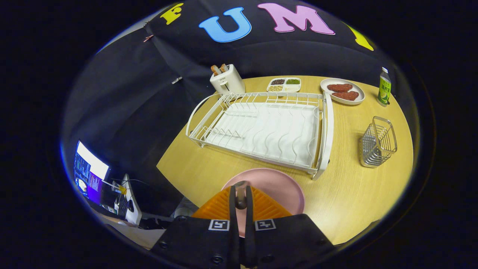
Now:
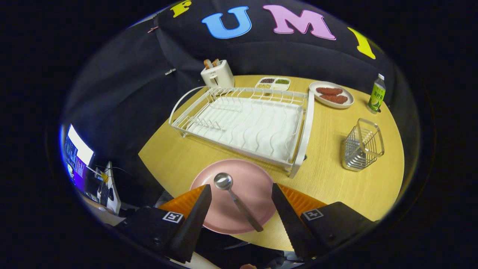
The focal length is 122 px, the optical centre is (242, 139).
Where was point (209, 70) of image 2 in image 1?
[218, 76]
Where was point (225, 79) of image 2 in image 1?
[236, 84]
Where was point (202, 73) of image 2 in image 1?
[211, 80]
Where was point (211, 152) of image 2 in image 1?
[234, 161]
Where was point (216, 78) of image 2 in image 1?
[226, 84]
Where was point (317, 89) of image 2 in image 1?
[328, 87]
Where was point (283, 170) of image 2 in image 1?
[307, 173]
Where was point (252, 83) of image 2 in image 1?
[263, 86]
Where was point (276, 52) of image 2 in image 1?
[281, 52]
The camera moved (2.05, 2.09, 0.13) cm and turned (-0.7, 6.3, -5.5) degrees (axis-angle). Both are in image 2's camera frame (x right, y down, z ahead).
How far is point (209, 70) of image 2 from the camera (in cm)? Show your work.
In image 1: (218, 76)
Lens distortion: too large to triangulate
Estimated depth ≈ 43.9 cm
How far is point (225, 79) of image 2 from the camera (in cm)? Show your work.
In image 1: (236, 84)
Lens distortion: too large to triangulate
Estimated depth ≈ 48.3 cm
